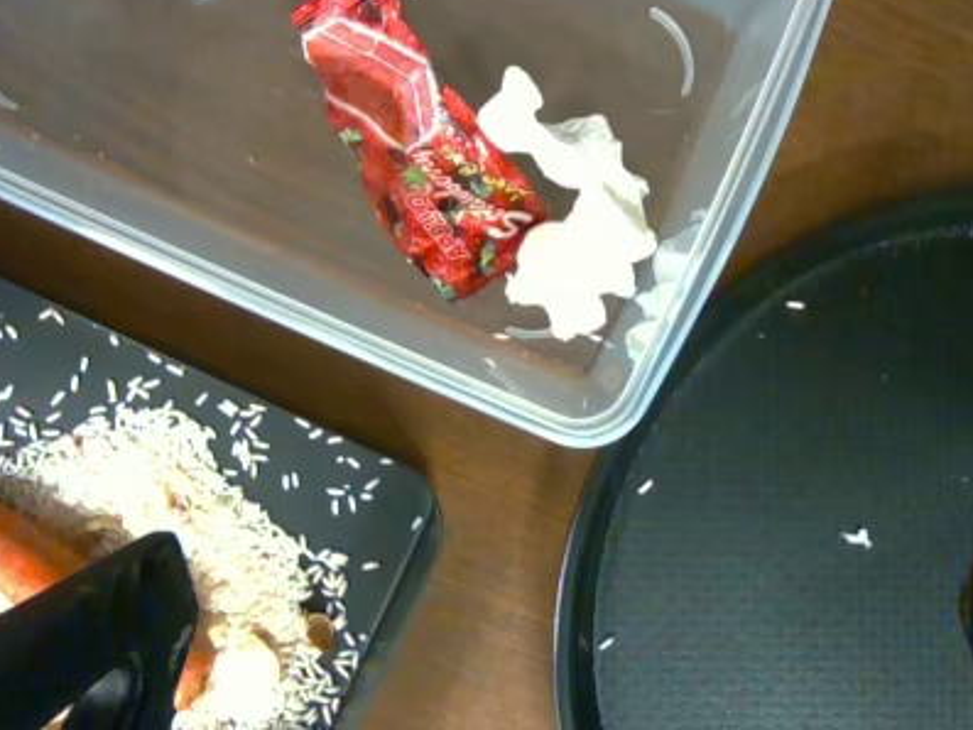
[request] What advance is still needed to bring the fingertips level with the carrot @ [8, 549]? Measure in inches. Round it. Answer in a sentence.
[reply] Along the gripper's pointing direction, the carrot @ [8, 549] lies ahead of the fingertips by 6 in.
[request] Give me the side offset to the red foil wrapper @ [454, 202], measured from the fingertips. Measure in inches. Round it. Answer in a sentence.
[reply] Centering the tool tip on the red foil wrapper @ [454, 202] calls for a sideways translation of 2 in left.
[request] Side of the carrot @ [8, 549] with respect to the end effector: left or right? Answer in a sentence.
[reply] To bring the tool in line with the carrot @ [8, 549], nudge it left.
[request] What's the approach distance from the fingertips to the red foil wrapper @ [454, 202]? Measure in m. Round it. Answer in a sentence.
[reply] The red foil wrapper @ [454, 202] lies ahead of the gripper tips, along the gripper axis, by 0.22 m.
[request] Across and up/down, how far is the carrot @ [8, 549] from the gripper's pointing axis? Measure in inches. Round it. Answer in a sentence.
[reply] The in-plane displacement from the gripper axis to the carrot @ [8, 549] amounts to 8 in left and 6 in down.
